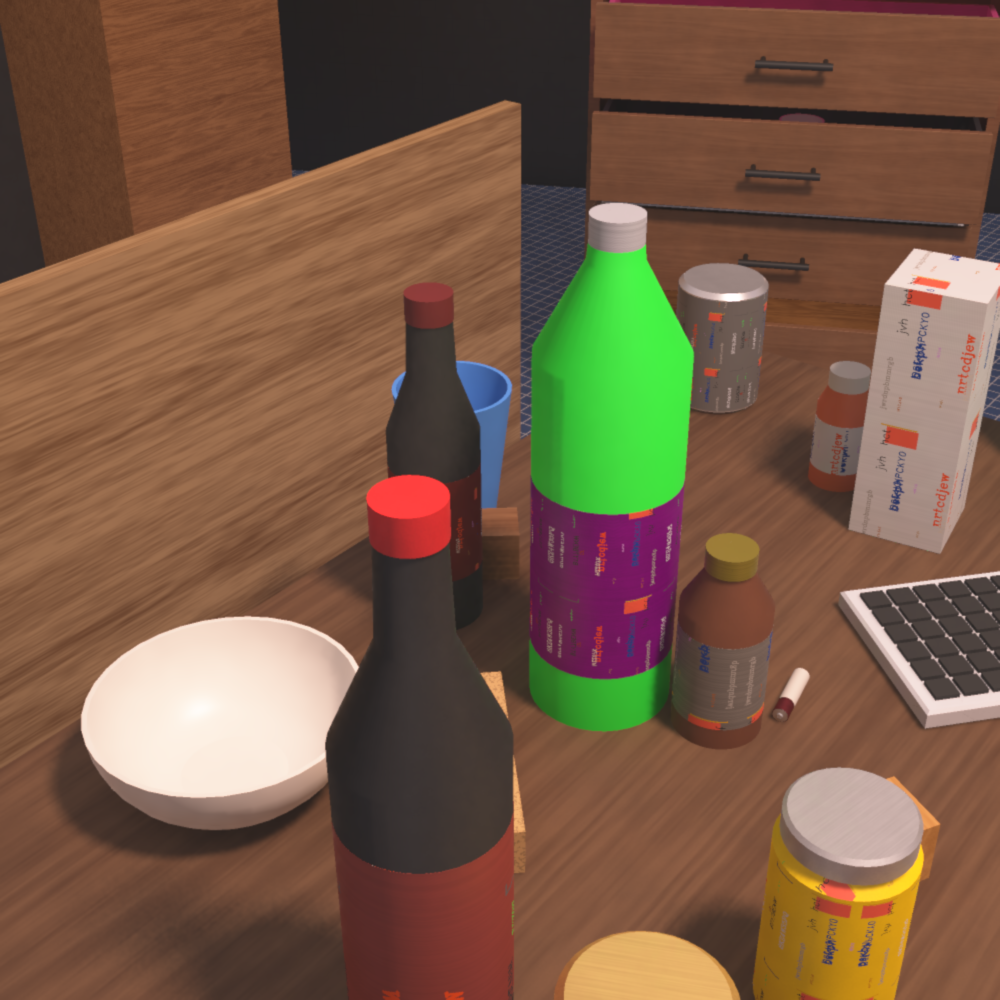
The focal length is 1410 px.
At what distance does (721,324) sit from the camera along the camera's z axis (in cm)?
114.7

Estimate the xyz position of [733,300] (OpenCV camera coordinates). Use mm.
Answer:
(189, -161, 1136)

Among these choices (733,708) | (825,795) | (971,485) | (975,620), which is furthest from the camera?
(971,485)

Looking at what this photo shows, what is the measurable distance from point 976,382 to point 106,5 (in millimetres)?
1886

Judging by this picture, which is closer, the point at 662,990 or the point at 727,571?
the point at 662,990

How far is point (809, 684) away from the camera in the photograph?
0.887 m

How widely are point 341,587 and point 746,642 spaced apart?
0.312 meters

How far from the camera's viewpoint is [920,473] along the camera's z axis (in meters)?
0.989

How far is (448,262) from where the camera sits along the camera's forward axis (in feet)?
4.471

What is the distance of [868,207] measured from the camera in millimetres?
2051

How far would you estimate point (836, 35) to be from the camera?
6.372 feet

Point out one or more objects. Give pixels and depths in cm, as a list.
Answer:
- bottle (607, 484): 76.0 cm
- can (723, 334): 115.2 cm

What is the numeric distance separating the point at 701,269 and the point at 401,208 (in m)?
0.287

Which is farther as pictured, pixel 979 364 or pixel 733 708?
pixel 979 364

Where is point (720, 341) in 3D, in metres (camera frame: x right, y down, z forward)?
(0.181, -0.130, 1.155)

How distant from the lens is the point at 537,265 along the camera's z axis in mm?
3170

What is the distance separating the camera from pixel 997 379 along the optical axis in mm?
2674

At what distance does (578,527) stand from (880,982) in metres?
0.280
